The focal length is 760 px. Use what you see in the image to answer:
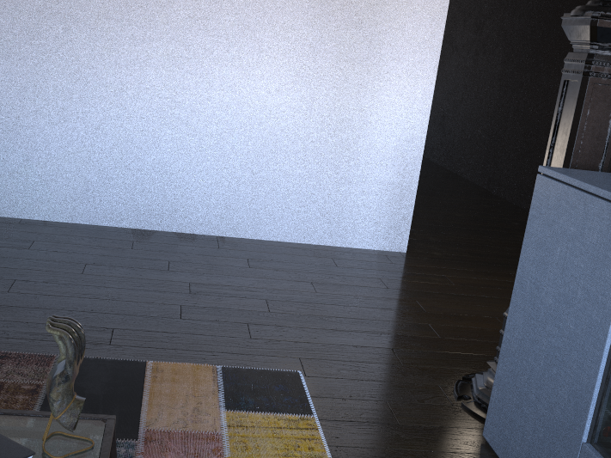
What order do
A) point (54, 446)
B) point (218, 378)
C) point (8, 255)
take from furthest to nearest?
point (8, 255) → point (218, 378) → point (54, 446)

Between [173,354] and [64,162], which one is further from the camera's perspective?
[64,162]

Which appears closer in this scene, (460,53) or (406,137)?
(406,137)

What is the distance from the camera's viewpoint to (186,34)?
3.93 metres

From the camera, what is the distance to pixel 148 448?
6.51ft

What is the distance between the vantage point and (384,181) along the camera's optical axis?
4301mm

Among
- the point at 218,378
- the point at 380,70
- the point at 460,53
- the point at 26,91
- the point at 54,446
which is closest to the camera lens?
the point at 54,446

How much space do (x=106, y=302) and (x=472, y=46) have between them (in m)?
5.77

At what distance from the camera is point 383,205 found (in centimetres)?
433

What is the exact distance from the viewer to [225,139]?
4.10 m

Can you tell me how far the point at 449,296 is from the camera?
12.2 feet

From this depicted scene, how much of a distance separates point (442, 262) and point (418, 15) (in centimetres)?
135

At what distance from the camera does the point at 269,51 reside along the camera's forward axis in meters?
4.02

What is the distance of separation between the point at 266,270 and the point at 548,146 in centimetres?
166

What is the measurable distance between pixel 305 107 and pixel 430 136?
4843 millimetres

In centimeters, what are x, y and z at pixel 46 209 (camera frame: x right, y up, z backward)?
(-139, 11, -404)

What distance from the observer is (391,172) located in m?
4.29

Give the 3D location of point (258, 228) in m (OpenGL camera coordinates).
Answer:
(-0.27, 0.00, -4.25)

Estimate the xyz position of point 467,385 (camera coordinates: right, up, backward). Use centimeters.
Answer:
(56, -54, -268)

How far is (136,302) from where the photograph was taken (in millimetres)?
3041

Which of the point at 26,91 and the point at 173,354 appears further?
the point at 26,91

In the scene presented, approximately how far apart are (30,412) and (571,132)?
1743 mm

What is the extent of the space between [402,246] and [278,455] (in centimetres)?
250
